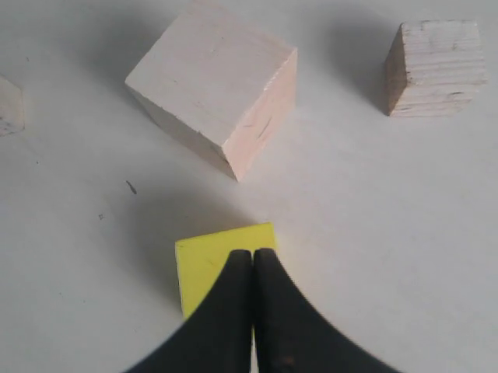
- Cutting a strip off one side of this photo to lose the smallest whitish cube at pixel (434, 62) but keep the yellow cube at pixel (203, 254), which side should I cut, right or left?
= right
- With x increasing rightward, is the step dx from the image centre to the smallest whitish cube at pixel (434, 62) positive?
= yes
